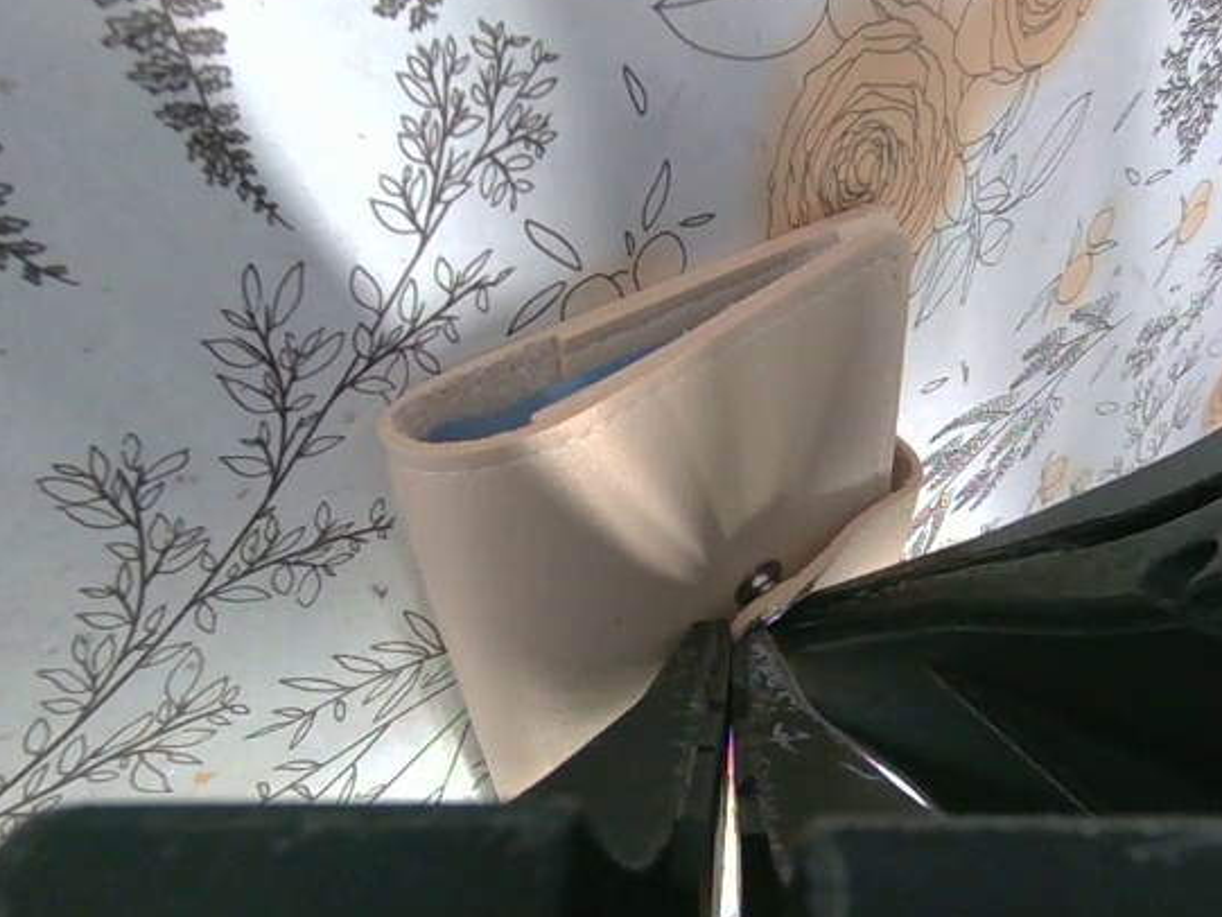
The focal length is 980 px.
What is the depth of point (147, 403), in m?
0.089
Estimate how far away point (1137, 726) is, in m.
0.113
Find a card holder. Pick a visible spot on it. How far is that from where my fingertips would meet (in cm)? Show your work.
Where the fingertips would meet: pixel (724, 641), depth: about 14.9 cm
Card holder: pixel (658, 475), depth: about 11.7 cm
Forward = object depth - fingertip depth = 11.7 - 14.9 = -3.2 cm
Right of the fingertips: about -0.7 cm
Down from the fingertips: about -2.4 cm
Distance = sqrt(forward^2 + right^2 + down^2) = sqrt((-3.2)^2 + (-0.7)^2 + (-2.4)^2) = 4.1 cm
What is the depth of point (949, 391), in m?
0.187
